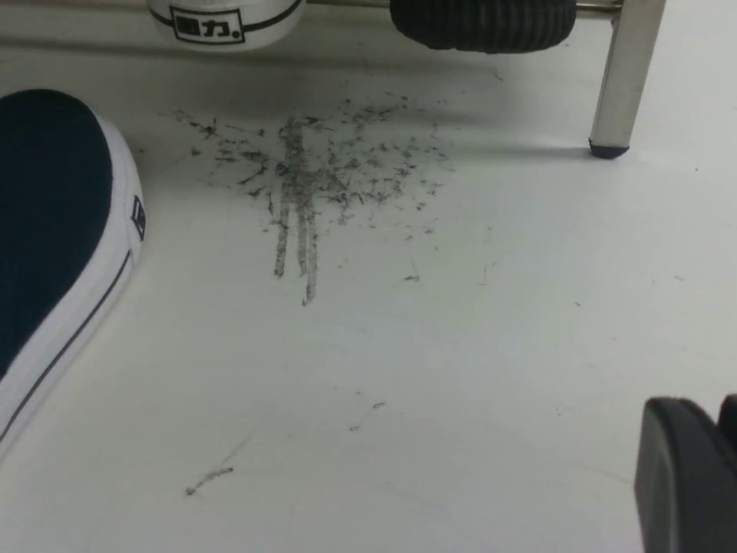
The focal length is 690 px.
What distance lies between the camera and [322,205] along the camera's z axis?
35.7 centimetres

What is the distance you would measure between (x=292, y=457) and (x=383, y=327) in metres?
0.070

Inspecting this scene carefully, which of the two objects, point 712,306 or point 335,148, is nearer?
point 712,306

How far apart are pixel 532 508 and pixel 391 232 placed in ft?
0.508

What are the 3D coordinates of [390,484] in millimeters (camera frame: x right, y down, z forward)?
(8, 72, 239)

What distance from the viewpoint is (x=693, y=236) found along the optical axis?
1.096ft

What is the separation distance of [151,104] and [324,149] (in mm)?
114

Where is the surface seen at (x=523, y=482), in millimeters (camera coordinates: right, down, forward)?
(54, 72, 238)

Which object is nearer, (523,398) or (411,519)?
(411,519)

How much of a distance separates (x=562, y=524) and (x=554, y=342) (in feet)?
0.268

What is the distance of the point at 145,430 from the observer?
0.850ft

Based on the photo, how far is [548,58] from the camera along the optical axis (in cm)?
48.0

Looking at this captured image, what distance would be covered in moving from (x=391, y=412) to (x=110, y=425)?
0.333 ft

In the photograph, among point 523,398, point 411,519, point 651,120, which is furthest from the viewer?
point 651,120

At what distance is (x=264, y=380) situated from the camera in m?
0.275

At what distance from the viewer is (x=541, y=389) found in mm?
267

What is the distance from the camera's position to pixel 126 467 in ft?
0.814

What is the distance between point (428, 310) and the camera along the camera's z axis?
0.300 m

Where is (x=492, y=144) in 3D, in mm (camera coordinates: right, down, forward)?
(72, -76, 399)

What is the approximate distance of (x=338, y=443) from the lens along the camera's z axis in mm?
252

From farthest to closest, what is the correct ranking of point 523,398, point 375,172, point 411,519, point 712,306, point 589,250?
1. point 375,172
2. point 589,250
3. point 712,306
4. point 523,398
5. point 411,519

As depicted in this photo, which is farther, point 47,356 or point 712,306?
point 712,306

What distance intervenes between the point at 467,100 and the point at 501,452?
25.7 cm
